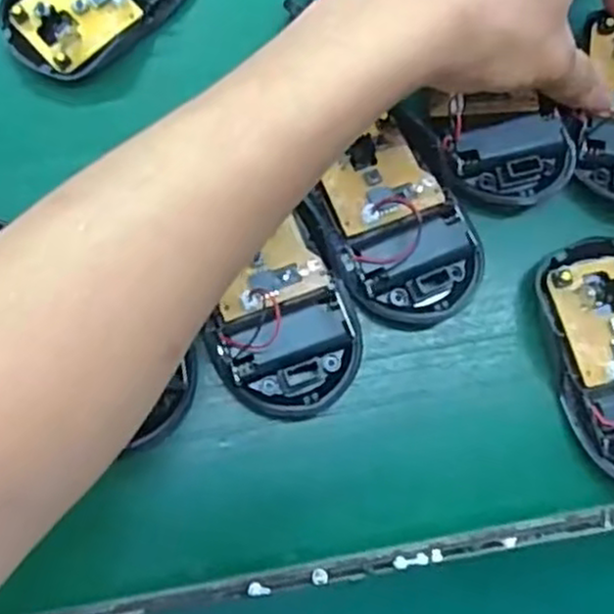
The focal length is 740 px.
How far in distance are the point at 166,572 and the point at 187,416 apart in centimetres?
5.6

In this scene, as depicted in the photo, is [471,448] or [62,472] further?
[471,448]

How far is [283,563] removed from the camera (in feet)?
0.955

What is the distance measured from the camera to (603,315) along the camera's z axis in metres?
0.310

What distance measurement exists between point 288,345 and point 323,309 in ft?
0.065

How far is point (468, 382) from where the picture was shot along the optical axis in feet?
1.012

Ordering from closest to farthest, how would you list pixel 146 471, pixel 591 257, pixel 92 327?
pixel 92 327, pixel 146 471, pixel 591 257

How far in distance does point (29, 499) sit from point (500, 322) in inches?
7.75

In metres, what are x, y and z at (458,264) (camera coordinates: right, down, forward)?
(0.061, -0.018, 0.309)

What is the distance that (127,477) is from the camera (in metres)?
0.285

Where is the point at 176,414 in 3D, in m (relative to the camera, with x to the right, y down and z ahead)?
(-0.050, 0.040, 0.287)

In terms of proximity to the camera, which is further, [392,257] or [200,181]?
[392,257]

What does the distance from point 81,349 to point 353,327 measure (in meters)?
0.132

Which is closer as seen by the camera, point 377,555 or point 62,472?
point 62,472

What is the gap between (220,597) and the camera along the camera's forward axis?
0.943 ft

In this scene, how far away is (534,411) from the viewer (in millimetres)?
311

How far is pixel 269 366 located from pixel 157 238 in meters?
0.105

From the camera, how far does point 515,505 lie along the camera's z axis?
305 millimetres

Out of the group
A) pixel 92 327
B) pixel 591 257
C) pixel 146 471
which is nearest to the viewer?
pixel 92 327

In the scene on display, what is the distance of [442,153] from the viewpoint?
31.0 centimetres

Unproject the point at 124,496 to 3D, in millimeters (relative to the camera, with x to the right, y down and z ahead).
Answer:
(-69, 71, 285)

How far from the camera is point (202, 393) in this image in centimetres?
28.9

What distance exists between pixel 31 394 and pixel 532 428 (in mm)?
204
